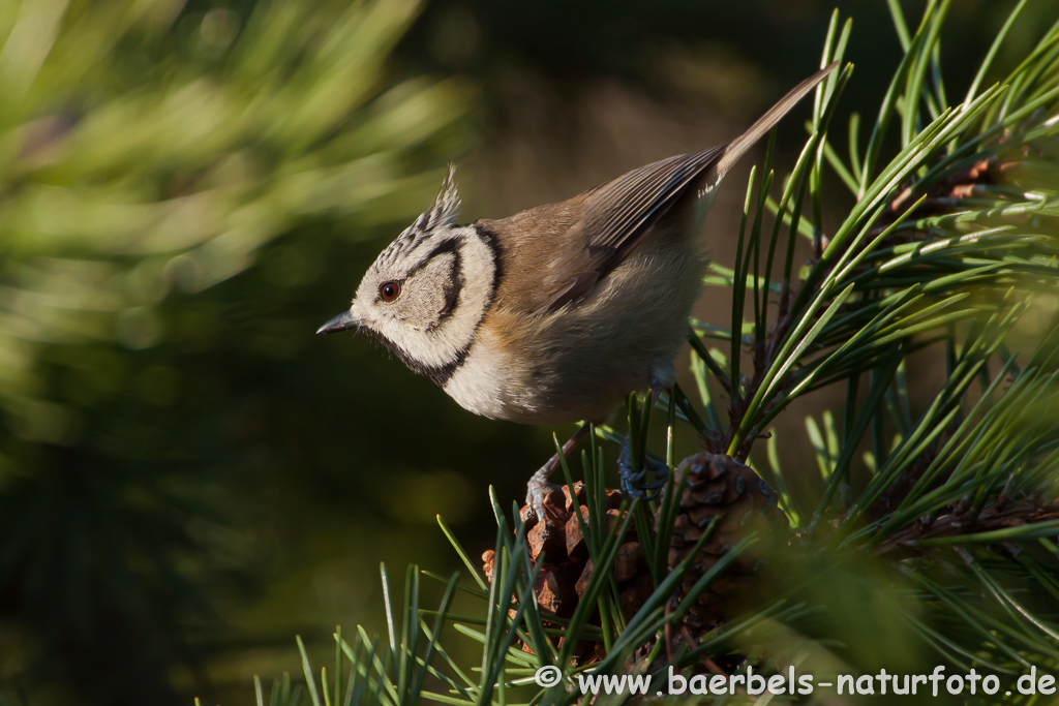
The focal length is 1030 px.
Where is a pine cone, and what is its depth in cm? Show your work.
Location: (575, 561)
Endpoints: (526, 505), (628, 616)
Apparent size = √((628 - 526)² + (616 - 505)²) = 151 px
Physical size ≈ 2.9 cm
Depth = focal length × physical size / apparent size = 1030 × 2.9 / 151 = 19.8 cm
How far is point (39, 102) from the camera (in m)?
0.232
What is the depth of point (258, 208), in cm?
25.2
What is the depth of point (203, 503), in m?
0.282
